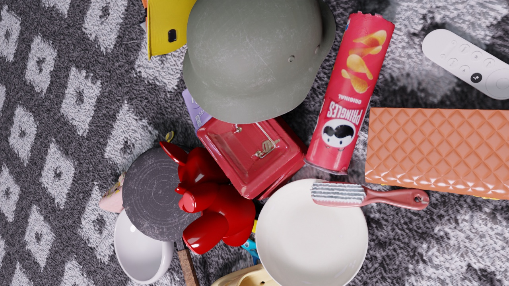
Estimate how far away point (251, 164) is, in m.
0.582
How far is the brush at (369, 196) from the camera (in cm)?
54.6
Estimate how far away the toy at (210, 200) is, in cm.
64.8
